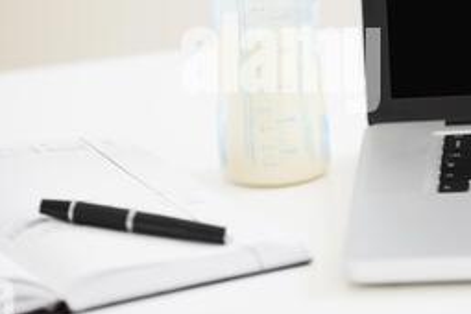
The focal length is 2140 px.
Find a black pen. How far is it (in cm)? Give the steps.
Position in the image: (132, 220)
Edges: (39, 207), (224, 235)
Size in pixels = sqrt((224 - 39)**2 + (235 - 207)**2) = 187 px
Physical size ~ 11.2 cm
Distance from the camera = focal length * physical size / size in pixels = 2140 * 11.2 / 187 = 128.2 cm
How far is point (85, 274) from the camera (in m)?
1.22
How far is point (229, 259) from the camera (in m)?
1.25
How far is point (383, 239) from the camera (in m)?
1.25
